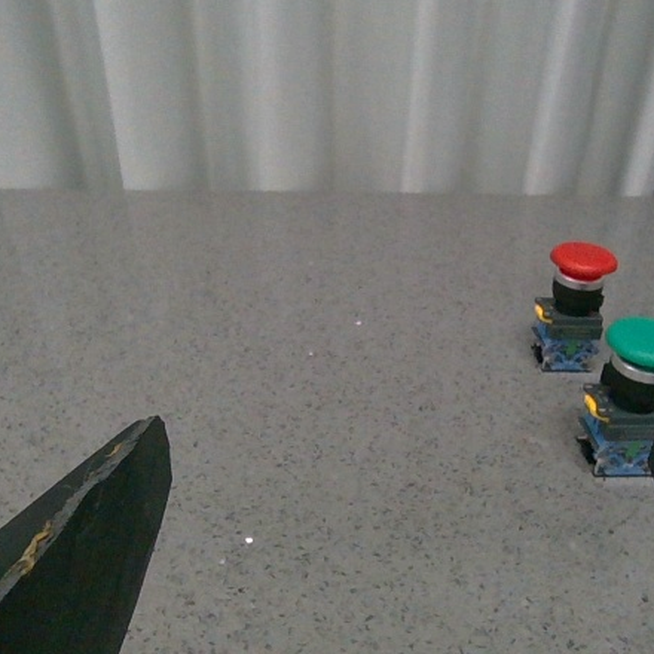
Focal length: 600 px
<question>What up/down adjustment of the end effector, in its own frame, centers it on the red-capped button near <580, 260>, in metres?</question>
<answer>0.080 metres down.</answer>
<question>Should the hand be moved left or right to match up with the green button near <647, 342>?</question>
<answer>Right.</answer>
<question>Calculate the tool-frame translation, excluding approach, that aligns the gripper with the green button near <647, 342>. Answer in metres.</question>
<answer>0.129 metres right and 0.080 metres down.</answer>
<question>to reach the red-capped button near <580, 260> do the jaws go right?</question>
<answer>Yes.</answer>
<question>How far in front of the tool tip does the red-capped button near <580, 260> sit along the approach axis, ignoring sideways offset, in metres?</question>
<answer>0.234 metres.</answer>
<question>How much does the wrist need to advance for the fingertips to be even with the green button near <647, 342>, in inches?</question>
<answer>5.8 inches.</answer>
